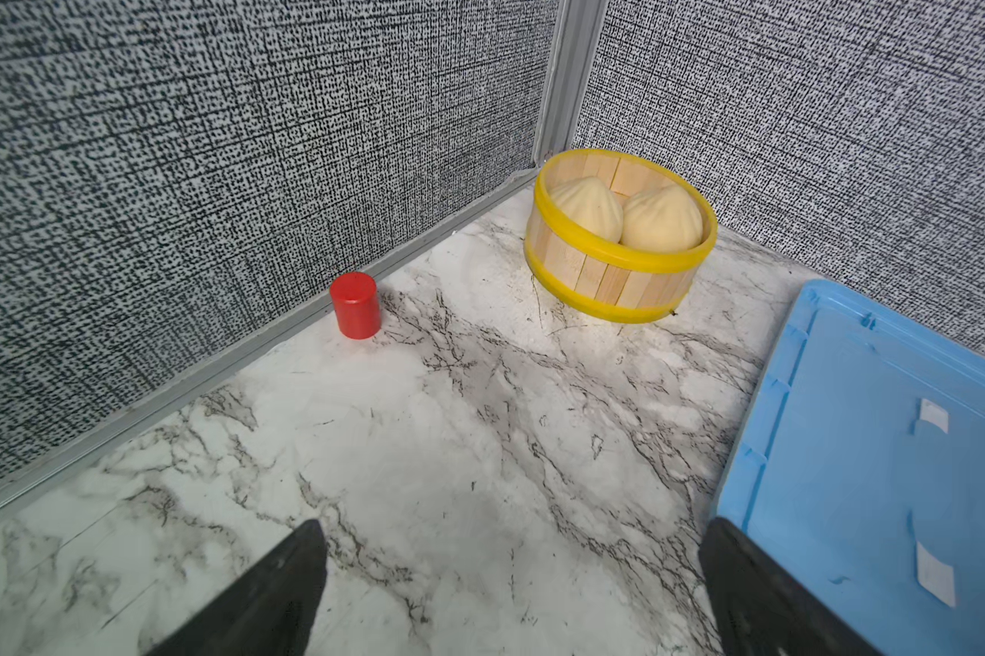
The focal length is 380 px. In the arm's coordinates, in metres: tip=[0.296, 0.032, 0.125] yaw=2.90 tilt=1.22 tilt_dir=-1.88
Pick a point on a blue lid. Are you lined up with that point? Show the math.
Blue lid: at (881, 483)
Where the gripper would land if it went straight down: (466, 620)
Gap right in the picture ~ 0.276 m
Gap up in the picture ~ 0.072 m
Picture right, in the arm's axes = (cos(yaw), sin(yaw)) = (cos(2.90), sin(2.90)) = (-0.971, 0.239)
Picture up, in the arm's axes = (-sin(yaw), cos(yaw)) = (-0.239, -0.971)
Move = gap right * picture right + gap up * picture up = 0.276 * (-0.971, 0.239) + 0.072 * (-0.239, -0.971) = (-0.285, -0.004) m
Target = tip + move = (0.296, 0.032) + (-0.285, -0.004) = (0.011, 0.028) m
Distance to move = sqrt((-0.285)**2 + (-0.004)**2) = 0.285 m
Lined up (within 0.02 m)? 0.285 >= 0.02, so no
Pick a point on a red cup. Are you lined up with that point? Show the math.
Red cup: at (353, 291)
Where the gripper would land if it went straight down: (466, 620)
Gap right in the picture ~ -0.090 m
Gap up in the picture ~ 0.163 m
Picture right, in the arm's axes = (cos(yaw), sin(yaw)) = (cos(2.90), sin(2.90)) = (-0.971, 0.239)
Picture up, in the arm's axes = (-sin(yaw), cos(yaw)) = (-0.239, -0.971)
Move = gap right * picture right + gap up * picture up = -0.090 * (-0.971, 0.239) + 0.163 * (-0.239, -0.971) = (0.048, -0.180) m
Target = tip + move = (0.296, 0.032) + (0.048, -0.180) = (0.344, -0.148) m
Distance to move = sqrt(0.048**2 + (-0.180)**2) = 0.186 m
Lined up (within 0.02 m)? 0.186 >= 0.02, so no
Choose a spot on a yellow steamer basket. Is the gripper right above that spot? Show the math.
Yellow steamer basket: at (623, 284)
Where the gripper would land if it went straight down: (466, 620)
Gap right in the picture ~ 0.106 m
Gap up in the picture ~ 0.199 m
Picture right, in the arm's axes = (cos(yaw), sin(yaw)) = (cos(2.90), sin(2.90)) = (-0.971, 0.239)
Picture up, in the arm's axes = (-sin(yaw), cos(yaw)) = (-0.239, -0.971)
Move = gap right * picture right + gap up * picture up = 0.106 * (-0.971, 0.239) + 0.199 * (-0.239, -0.971) = (-0.150, -0.168) m
Target = tip + move = (0.296, 0.032) + (-0.150, -0.168) = (0.146, -0.136) m
Distance to move = sqrt((-0.150)**2 + (-0.168)**2) = 0.225 m
Lined up (within 0.02 m)? 0.225 >= 0.02, so no
